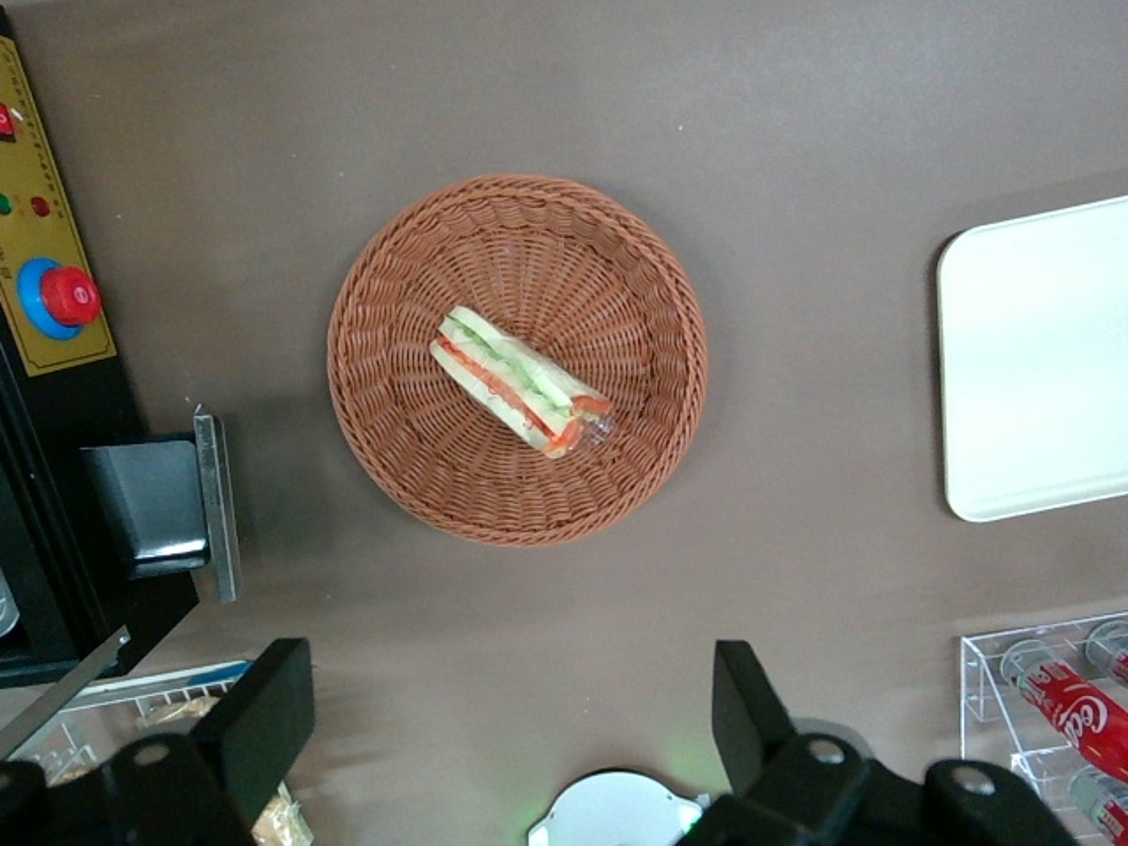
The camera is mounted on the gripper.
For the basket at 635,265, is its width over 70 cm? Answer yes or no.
No.
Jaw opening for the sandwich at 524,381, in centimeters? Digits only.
5.5
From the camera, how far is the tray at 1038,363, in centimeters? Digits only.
58.5
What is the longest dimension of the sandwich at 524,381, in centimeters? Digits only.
16.3
